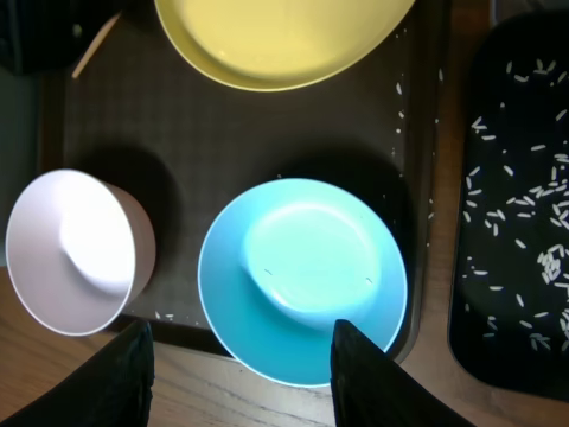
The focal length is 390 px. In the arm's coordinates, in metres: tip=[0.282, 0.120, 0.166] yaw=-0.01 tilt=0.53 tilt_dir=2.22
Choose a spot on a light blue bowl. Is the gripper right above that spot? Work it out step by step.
Light blue bowl: at (302, 262)
Going straight down, the gripper lands at: (325, 261)
Gap right in the picture ≈ -0.015 m
Gap up in the picture ≈ -0.002 m
Picture right, in the arm's axes = (cos(yaw), sin(yaw)) = (cos(-0.01), sin(-0.01)) = (1.000, -0.010)
Picture up, in the arm's axes = (-sin(yaw), cos(yaw)) = (0.010, 1.000)
Move = gap right × picture right + gap up × picture up = -0.015 × (1.000, -0.010) + (-0.002) × (0.010, 1.000) = (-0.015, -0.002) m
Goal = tip + move = (0.282, 0.120) + (-0.015, -0.002) = (0.267, 0.118) m
Length of the move = √((-0.015)² + (-0.002)²) = 0.015 m
Lined up (within 0.02 m)? 0.015 < 0.02, so yes
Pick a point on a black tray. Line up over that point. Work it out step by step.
Black tray: at (184, 138)
Going straight down, the gripper lands at: (325, 261)
Gap right in the picture ≈ -0.106 m
Gap up in the picture ≈ 0.086 m
Picture right, in the arm's axes = (cos(yaw), sin(yaw)) = (cos(-0.01), sin(-0.01)) = (1.000, -0.010)
Picture up, in the arm's axes = (-sin(yaw), cos(yaw)) = (0.010, 1.000)
Move = gap right × picture right + gap up × picture up = -0.106 × (1.000, -0.010) + 0.086 × (0.010, 1.000) = (-0.105, 0.087) m
Goal = tip + move = (0.282, 0.120) + (-0.105, 0.087) = (0.177, 0.207) m
Length of the move = √((-0.105)² + 0.087²) = 0.136 m
Lined up already (within 0.02 m)? 0.136 ≥ 0.02, so no
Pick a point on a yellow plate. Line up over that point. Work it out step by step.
Yellow plate: at (262, 45)
Going straight down, the gripper lands at: (325, 261)
Gap right in the picture ≈ -0.044 m
Gap up in the picture ≈ 0.147 m
Picture right, in the arm's axes = (cos(yaw), sin(yaw)) = (cos(-0.01), sin(-0.01)) = (1.000, -0.010)
Picture up, in the arm's axes = (-sin(yaw), cos(yaw)) = (0.010, 1.000)
Move = gap right × picture right + gap up × picture up = -0.044 × (1.000, -0.010) + 0.147 × (0.010, 1.000) = (-0.043, 0.147) m
Goal = tip + move = (0.282, 0.120) + (-0.043, 0.147) = (0.239, 0.267) m
Length of the move = √((-0.043)² + 0.147²) = 0.153 m
Lined up already (within 0.02 m)? 0.153 ≥ 0.02, so no
